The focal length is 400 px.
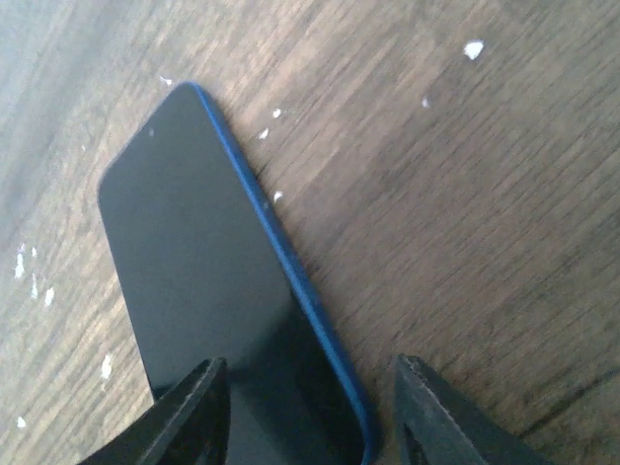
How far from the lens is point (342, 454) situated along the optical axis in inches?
3.79

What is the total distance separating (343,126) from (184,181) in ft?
0.202

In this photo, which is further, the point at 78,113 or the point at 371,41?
the point at 78,113

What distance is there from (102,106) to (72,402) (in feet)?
0.483

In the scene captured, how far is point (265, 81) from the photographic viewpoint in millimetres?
144

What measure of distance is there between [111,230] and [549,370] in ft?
0.523

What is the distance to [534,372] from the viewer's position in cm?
8.4

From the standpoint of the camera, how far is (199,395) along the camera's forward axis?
7.3cm

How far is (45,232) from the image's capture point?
0.221 meters

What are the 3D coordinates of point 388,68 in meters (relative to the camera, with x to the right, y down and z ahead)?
(0.023, -0.048, 0.117)

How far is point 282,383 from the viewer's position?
0.109 m

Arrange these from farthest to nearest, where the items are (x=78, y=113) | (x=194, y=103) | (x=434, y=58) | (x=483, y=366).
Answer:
(x=78, y=113)
(x=194, y=103)
(x=434, y=58)
(x=483, y=366)

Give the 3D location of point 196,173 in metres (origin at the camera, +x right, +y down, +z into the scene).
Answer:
(-0.041, -0.021, 0.141)

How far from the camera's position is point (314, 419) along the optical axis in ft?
0.337

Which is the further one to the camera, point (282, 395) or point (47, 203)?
point (47, 203)

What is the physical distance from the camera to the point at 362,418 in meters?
0.097

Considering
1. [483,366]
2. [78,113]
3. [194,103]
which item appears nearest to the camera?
[483,366]

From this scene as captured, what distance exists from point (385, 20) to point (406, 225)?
0.065 m

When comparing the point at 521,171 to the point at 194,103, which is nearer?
the point at 521,171

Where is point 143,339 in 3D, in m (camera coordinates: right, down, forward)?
(-0.061, 0.039, 0.143)

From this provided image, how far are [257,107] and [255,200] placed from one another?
0.039 meters

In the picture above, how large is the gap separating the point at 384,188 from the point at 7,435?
23.1 cm

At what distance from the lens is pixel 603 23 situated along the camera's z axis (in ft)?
0.291
